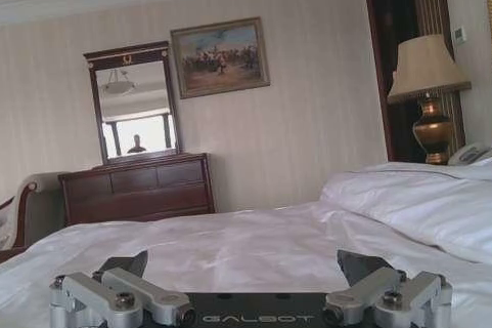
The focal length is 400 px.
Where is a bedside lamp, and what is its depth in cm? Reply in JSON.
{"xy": [428, 73], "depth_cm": 213.4}
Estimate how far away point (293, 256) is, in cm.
77.7
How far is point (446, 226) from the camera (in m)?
0.724
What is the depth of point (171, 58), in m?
3.532
